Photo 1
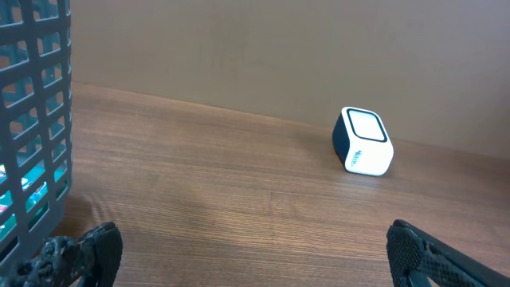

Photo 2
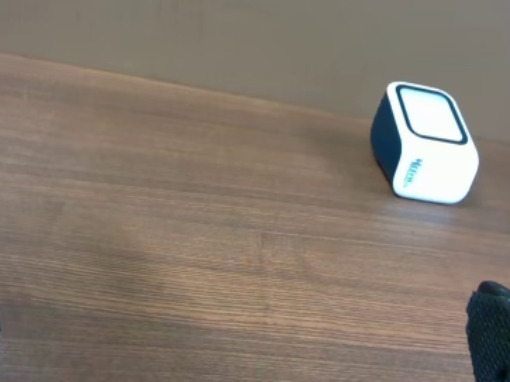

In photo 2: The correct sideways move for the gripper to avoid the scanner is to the left.
